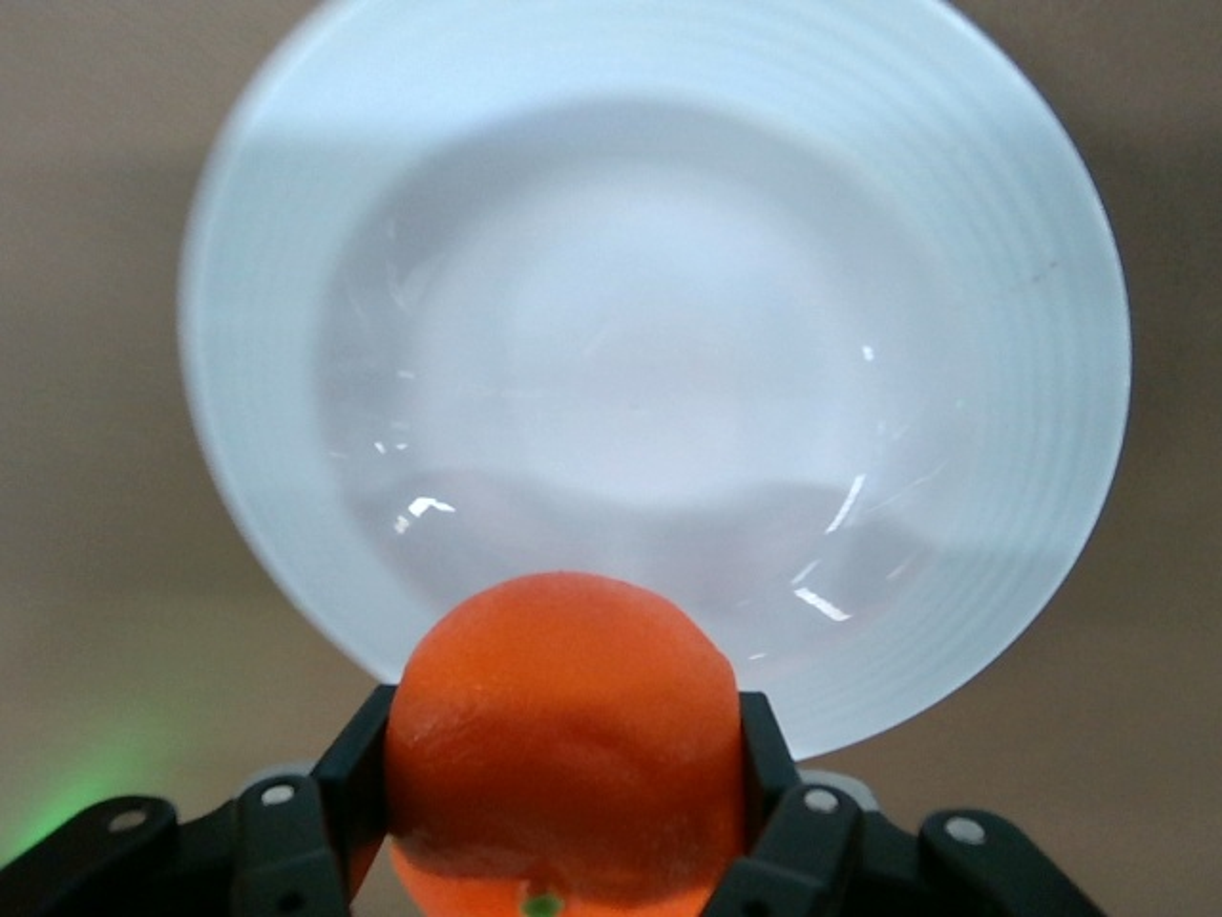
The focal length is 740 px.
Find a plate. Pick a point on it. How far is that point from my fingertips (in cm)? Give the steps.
Where the fingertips would meet: at (570, 746), depth ≈ 16.4 cm
Plate: at (718, 304), depth ≈ 17.5 cm
Ahead = object depth − fingertip depth = 17.5 − 16.4 = 1.1 cm
Right of the fingertips ≈ 3.4 cm
Down from the fingertips ≈ -10.1 cm
Straight-line distance = √(ahead² + right² + down²) = √(1.1² + 3.4² + (-10.1)²) = 10.7 cm
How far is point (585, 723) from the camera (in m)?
0.123
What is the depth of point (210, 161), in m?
0.188
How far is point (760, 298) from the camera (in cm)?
17.2
